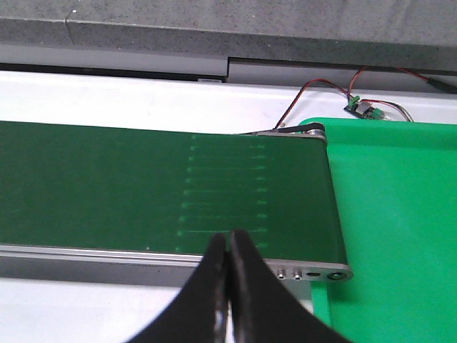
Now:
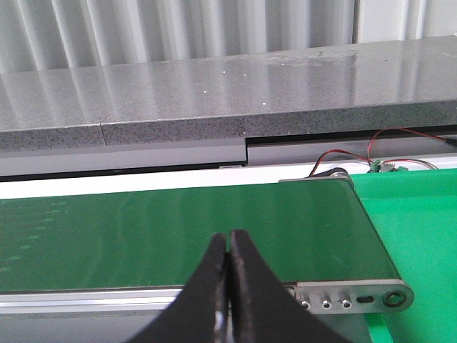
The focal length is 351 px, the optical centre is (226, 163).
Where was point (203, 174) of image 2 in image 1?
[180, 88]
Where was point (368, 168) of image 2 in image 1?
[346, 102]
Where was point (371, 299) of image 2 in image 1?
[318, 274]
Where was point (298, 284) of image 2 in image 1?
hidden
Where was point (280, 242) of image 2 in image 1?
[250, 211]
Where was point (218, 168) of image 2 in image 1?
[196, 81]
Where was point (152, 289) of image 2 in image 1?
[133, 252]
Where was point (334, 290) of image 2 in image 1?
[290, 267]
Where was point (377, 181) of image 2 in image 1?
[350, 128]
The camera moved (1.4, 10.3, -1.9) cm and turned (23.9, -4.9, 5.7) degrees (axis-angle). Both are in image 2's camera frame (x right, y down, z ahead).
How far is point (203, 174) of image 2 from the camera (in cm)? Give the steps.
Same point in image 1: (180, 88)
Lens distortion: small
Corrected for the turn = (180, 88) rotated by (-23.9, 4.9, -5.7) degrees = (211, 240)
Disparity in y = 240 - 174 = 66 px
Pixels from centre = 240 - 163 = 77 px
Depth = (focal length * move down - pixels from centre * move ahead) / disparity = (351 * 10.3 - 77 * (-1.9)) / 66 = (3615.3 - (-146.3)) / 66 = 3761.6 / 66 = 57.0 cm
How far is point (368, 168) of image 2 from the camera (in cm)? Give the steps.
Same point in image 1: (346, 102)
Lens distortion: small
Corrected for the turn = (346, 102) rotated by (-23.9, 4.9, -5.7) degrees = (383, 237)
Disparity in y = 237 - 168 = 69 px
Pixels from centre = 237 - 163 = 74 px
Depth = (focal length * move down - pixels from centre * move ahead) / disparity = (351 * 10.3 - 74 * (-1.9)) / 69 = (3615.3 - (-140.6)) / 69 = 3755.9 / 69 = 54.4 cm
